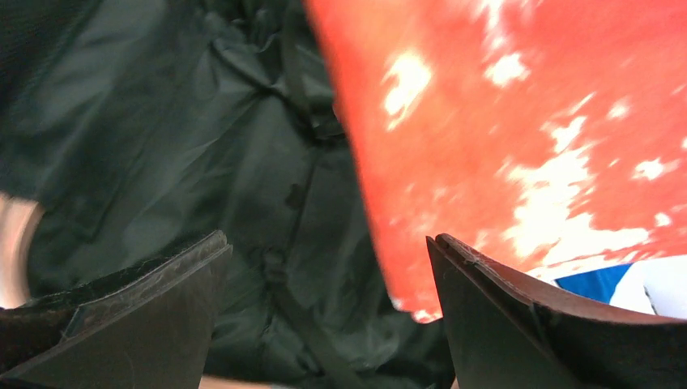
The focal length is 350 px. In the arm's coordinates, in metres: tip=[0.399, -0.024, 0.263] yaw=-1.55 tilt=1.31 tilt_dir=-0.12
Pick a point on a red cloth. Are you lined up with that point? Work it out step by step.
Red cloth: at (511, 103)
Where the gripper would land if lowered straight down: (227, 296)
Gap right in the image ≈ 0.067 m
Gap up in the image ≈ 0.061 m
Image right, in the arm's axes = (cos(yaw), sin(yaw)) = (cos(-1.55), sin(-1.55)) = (0.021, -1.000)
Image up, in the arm's axes = (-sin(yaw), cos(yaw)) = (1.000, 0.021)
Move = gap right × image right + gap up × image up = 0.067 × (0.021, -1.000) + 0.061 × (1.000, 0.021) = (0.062, -0.066) m
New position = tip + move = (0.399, -0.024) + (0.062, -0.066) = (0.461, -0.090) m
Length of the move = √(0.062² + (-0.066)²) = 0.091 m
Lined up (within 0.02 m)? 0.091 ≥ 0.02, so no
